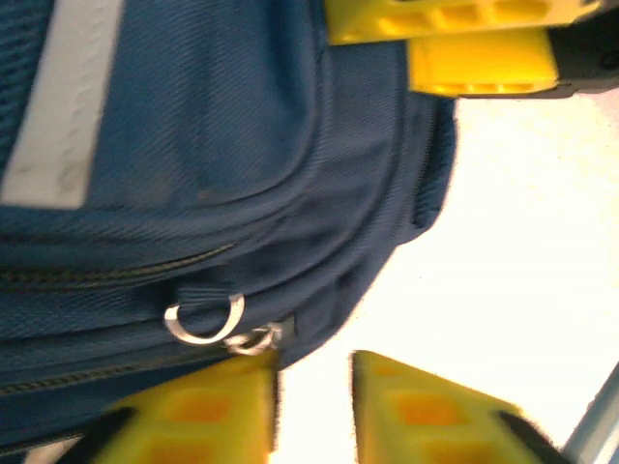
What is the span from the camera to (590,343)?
10.90 inches

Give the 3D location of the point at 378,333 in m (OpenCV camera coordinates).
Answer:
(0.038, 0.057, 0.208)

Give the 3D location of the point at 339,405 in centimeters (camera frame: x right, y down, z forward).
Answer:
(1.5, 8.7, 18.7)

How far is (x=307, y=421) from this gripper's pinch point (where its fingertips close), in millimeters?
103

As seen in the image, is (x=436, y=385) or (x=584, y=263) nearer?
(x=436, y=385)

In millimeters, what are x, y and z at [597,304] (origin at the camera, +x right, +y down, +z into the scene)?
(227, 57, 293)

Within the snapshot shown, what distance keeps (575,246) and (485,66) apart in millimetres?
246

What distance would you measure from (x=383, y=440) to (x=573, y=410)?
0.264 meters

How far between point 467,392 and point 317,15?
94mm

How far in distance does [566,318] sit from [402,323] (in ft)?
0.484

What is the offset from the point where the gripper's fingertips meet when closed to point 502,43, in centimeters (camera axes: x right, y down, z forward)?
(6.3, -9.7, 3.1)

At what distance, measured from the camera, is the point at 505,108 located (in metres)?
0.316

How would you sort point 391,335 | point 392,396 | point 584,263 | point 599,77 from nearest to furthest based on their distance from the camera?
point 392,396 < point 599,77 < point 391,335 < point 584,263

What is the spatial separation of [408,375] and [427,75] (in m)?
0.104

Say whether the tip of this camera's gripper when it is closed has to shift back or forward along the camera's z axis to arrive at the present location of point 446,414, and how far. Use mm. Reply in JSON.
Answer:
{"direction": "back", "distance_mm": 23}

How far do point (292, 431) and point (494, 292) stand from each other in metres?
0.162

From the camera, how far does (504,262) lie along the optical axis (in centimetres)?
26.4

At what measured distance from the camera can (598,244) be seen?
316mm

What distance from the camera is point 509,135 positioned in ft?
1.014

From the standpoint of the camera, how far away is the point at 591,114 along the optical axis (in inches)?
14.75

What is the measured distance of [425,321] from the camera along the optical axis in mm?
223

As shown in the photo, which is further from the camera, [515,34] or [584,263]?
[584,263]

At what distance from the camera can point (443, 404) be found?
0.069 m

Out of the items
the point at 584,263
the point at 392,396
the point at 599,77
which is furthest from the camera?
the point at 584,263

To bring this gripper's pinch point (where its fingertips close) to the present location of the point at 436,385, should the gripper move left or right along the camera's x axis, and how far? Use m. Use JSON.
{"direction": "right", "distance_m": 0.023}

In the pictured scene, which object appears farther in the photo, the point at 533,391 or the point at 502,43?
the point at 533,391

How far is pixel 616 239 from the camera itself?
330 millimetres
